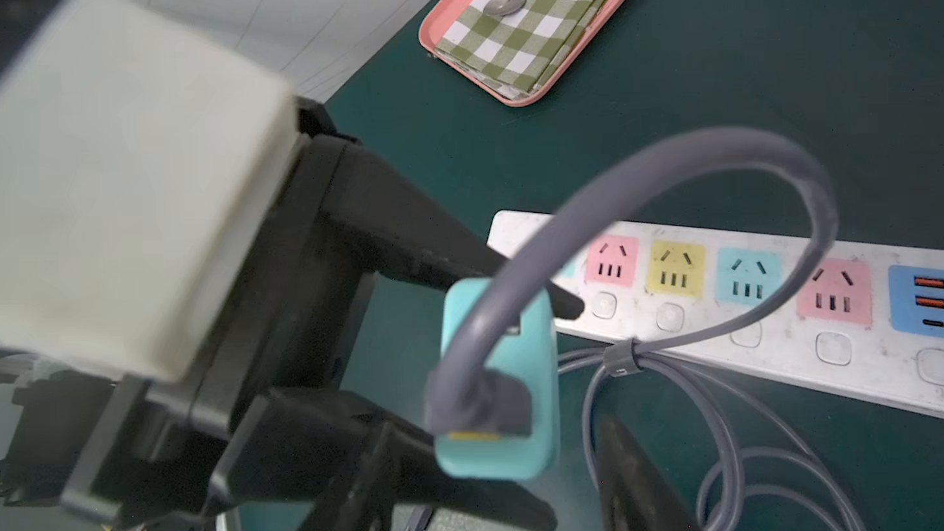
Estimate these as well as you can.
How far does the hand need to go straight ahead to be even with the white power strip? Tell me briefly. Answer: 118 millimeters more.
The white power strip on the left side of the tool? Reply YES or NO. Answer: NO.
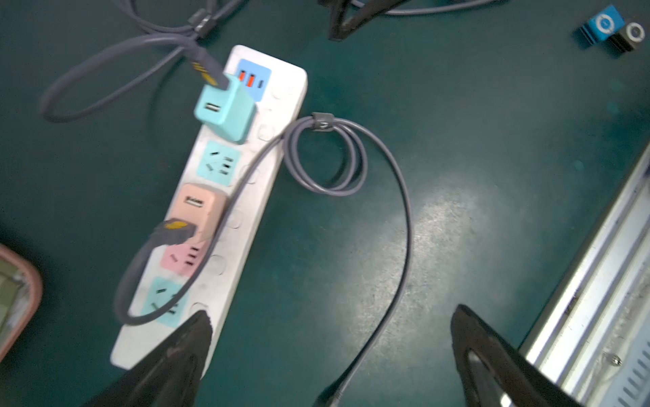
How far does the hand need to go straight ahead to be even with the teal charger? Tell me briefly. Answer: 122 millimeters more.
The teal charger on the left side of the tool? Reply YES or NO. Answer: YES.
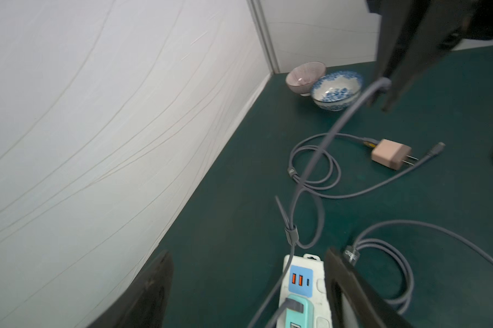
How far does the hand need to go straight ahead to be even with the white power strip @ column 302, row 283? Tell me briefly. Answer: 102 millimeters more.
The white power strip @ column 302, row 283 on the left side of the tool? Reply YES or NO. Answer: NO.
